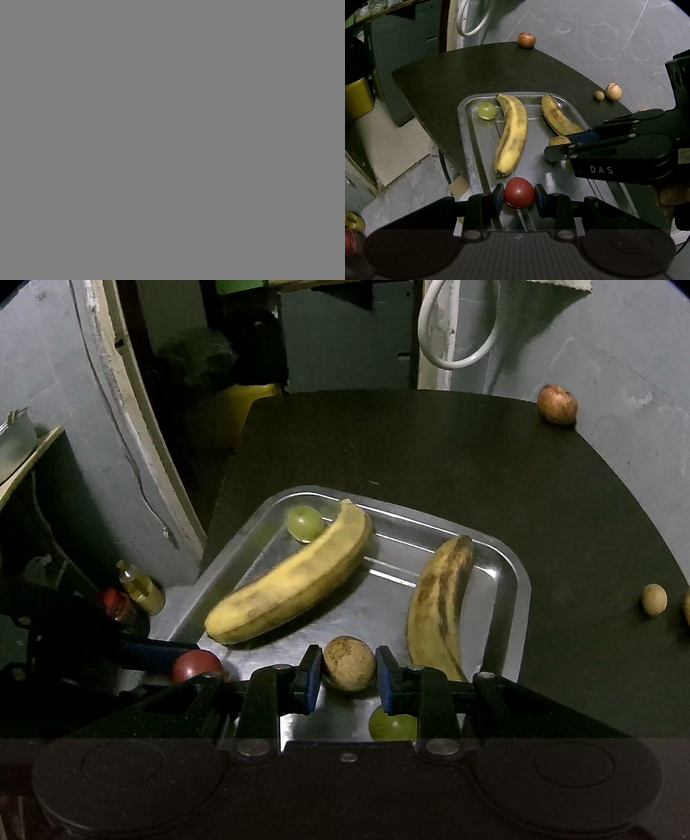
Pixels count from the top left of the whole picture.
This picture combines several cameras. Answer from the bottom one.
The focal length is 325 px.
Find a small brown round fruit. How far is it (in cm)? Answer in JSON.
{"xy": [349, 664], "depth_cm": 13.6}
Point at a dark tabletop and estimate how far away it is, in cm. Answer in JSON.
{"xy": [561, 538], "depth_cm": 23.8}
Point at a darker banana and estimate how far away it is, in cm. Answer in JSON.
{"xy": [439, 607], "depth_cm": 16.8}
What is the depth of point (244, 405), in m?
1.406
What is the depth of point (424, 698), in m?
0.080
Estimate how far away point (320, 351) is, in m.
0.855
